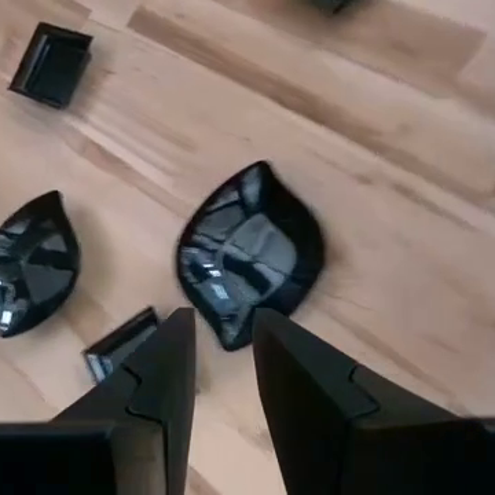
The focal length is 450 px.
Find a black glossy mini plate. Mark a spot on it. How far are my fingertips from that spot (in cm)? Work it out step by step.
Where the fingertips would meet: at (231, 323), depth ≈ 10.9 cm
Black glossy mini plate: at (110, 351), depth ≈ 29.8 cm
Ahead = object depth - fingertip depth = 29.8 - 10.9 = 18.9 cm
Right of the fingertips ≈ -6.2 cm
Down from the fingertips ≈ 5.1 cm
Total distance = √(ahead² + right² + down²) = √(18.9² + (-6.2)² + 5.1²) = 20.5 cm
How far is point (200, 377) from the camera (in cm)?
28.4
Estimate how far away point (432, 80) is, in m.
0.256
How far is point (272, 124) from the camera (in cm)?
28.9
